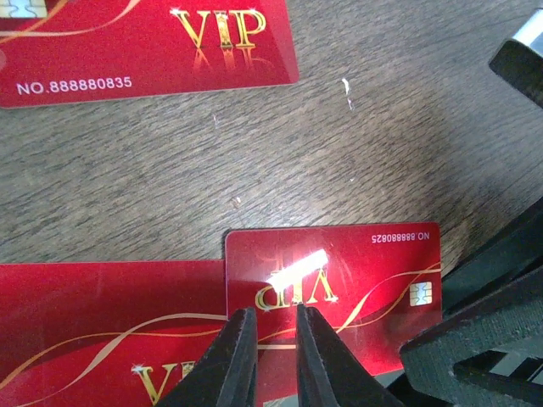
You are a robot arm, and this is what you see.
How far am I from the red credit card at <69, 51>, measured at the fingertips? (Unit: inches) Tell me briefly.
Answer: The distance from the fingertips to the red credit card at <69, 51> is 3.7 inches.
